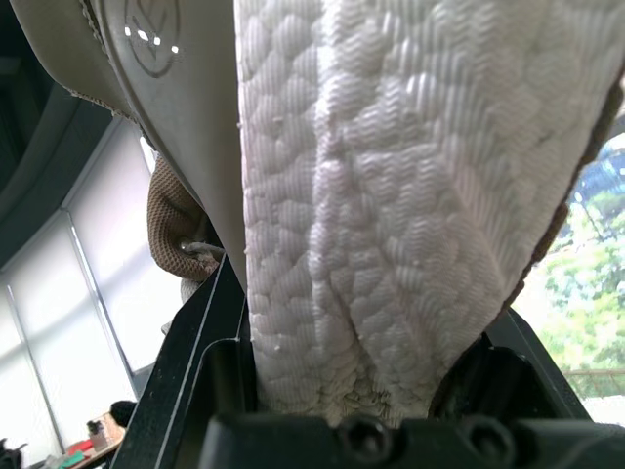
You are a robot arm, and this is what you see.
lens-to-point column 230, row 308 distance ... 70 millimeters
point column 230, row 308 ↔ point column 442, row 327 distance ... 37 millimeters
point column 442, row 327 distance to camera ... 62 millimeters
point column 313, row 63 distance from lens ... 65 millimeters
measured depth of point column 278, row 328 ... 62 millimeters
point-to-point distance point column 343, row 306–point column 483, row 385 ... 29 millimeters
